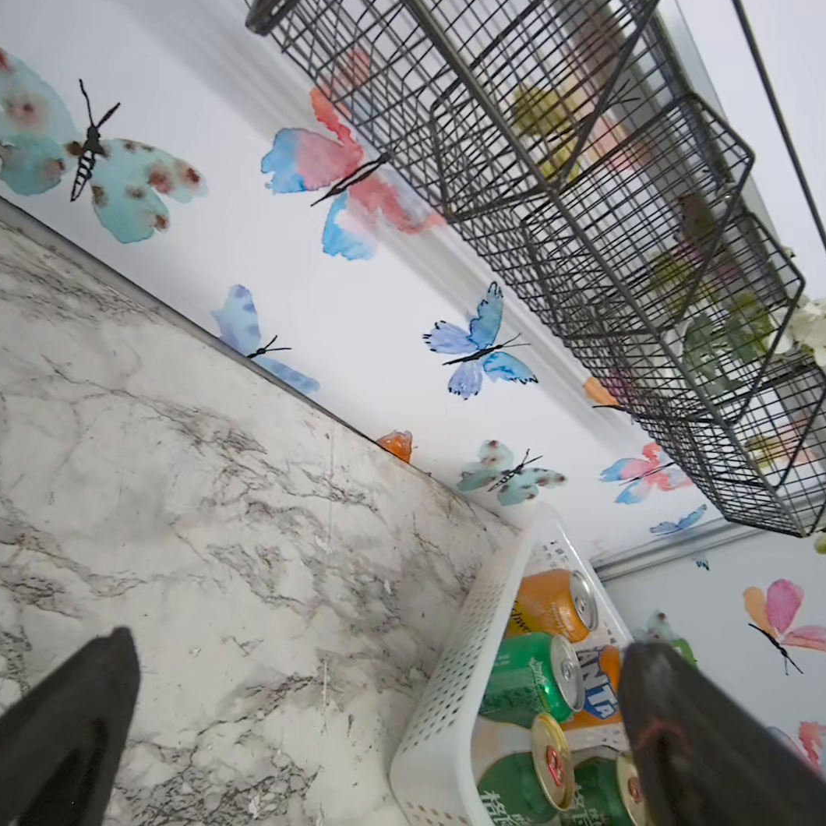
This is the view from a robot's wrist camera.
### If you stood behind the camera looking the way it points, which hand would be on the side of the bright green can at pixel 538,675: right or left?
Right.

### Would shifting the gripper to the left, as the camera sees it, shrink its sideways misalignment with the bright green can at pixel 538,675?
No.

